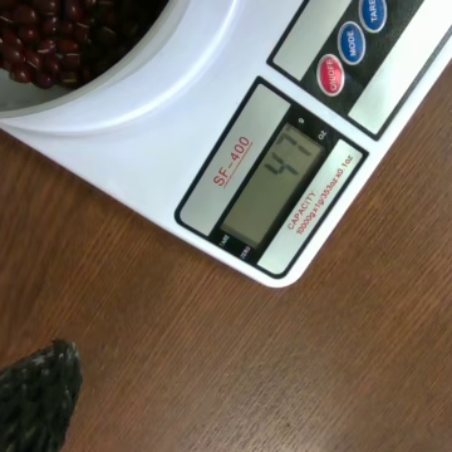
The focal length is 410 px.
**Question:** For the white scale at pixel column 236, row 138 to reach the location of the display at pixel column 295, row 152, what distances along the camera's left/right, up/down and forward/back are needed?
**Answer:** right by 0.024 meters, down by 0.005 meters and forward by 0.004 meters

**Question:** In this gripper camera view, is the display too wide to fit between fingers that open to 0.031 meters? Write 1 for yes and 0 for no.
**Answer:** 0

